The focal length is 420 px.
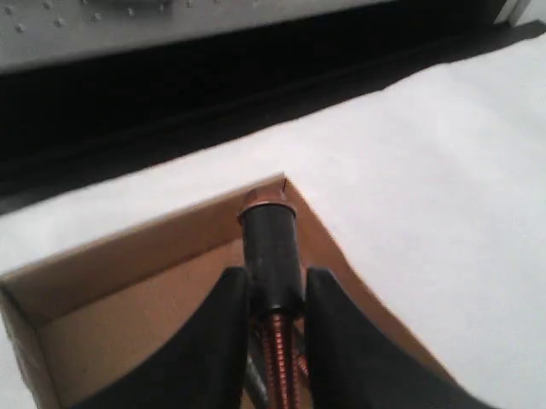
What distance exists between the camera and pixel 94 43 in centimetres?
38.2

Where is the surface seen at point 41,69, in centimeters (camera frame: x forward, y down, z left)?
(36.7, -10.1, 20.0)

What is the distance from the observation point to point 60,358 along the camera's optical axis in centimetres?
27.2

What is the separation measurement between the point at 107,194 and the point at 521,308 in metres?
0.350

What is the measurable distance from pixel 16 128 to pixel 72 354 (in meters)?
0.208

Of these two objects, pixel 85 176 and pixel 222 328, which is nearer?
pixel 222 328

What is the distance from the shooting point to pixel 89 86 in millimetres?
391

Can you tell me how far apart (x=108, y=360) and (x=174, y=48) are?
0.284m

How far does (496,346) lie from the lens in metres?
0.323

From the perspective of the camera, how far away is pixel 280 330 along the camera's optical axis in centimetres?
11.1

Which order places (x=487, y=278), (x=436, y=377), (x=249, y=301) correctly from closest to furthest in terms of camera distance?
1. (x=436, y=377)
2. (x=249, y=301)
3. (x=487, y=278)

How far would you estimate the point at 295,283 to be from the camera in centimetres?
11.7

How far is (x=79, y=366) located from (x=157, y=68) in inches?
10.71

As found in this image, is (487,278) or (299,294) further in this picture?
(487,278)

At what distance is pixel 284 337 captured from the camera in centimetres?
11.0

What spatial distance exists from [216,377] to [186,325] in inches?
0.78

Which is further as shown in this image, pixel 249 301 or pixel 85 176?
pixel 85 176

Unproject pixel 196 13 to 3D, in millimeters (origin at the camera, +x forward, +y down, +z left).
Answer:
(414, -170, 75)

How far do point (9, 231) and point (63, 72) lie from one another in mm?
153

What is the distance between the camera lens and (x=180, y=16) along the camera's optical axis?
16.11 inches

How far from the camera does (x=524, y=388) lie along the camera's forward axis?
0.995 ft

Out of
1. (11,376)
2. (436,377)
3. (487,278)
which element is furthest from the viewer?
(487,278)

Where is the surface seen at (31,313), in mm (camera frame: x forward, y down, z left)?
(270, 81, 153)
